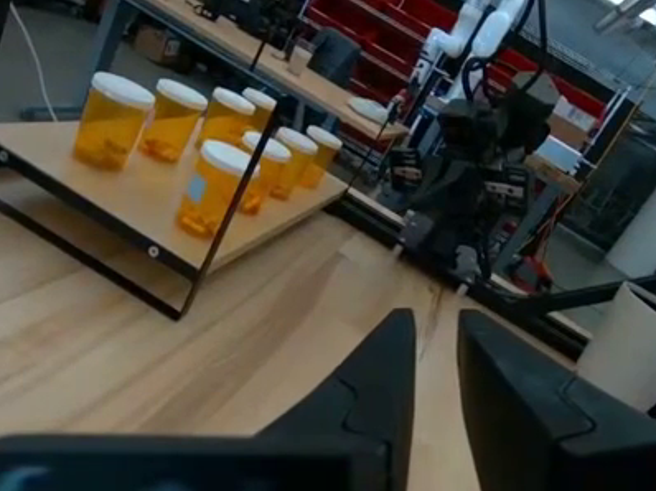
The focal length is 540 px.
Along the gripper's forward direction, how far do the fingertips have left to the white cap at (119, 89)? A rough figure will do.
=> 0.31 meters.
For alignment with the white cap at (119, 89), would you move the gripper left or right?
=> Going by the photo, left.
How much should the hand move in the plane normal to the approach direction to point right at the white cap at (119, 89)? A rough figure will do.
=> The gripper should go 0.22 meters left and 0.03 meters up.
